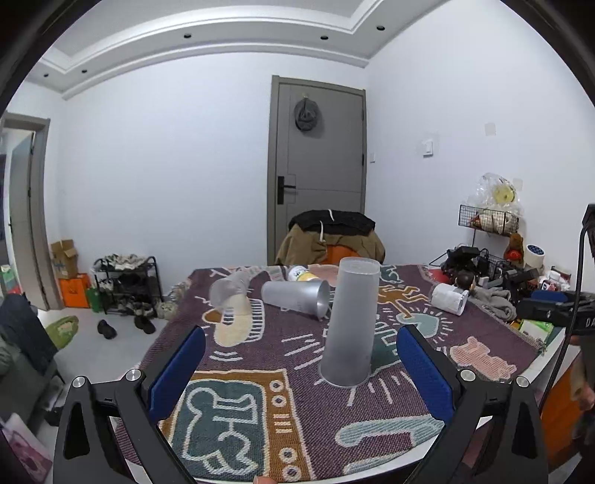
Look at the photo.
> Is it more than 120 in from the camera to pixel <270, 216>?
No.
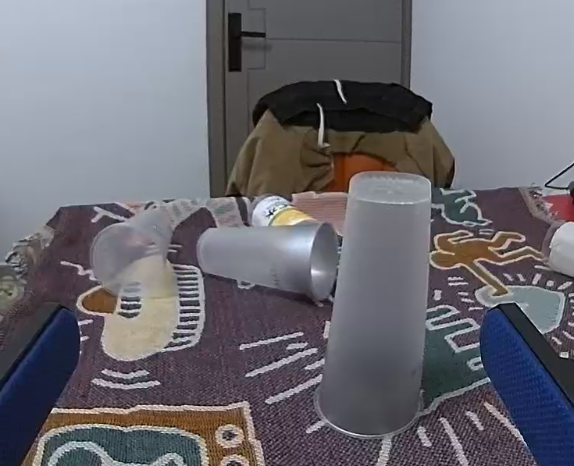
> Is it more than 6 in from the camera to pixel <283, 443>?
Yes.
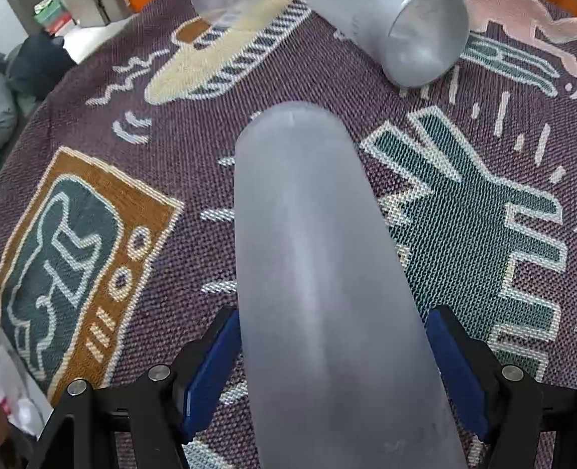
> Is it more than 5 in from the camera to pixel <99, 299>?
Yes.
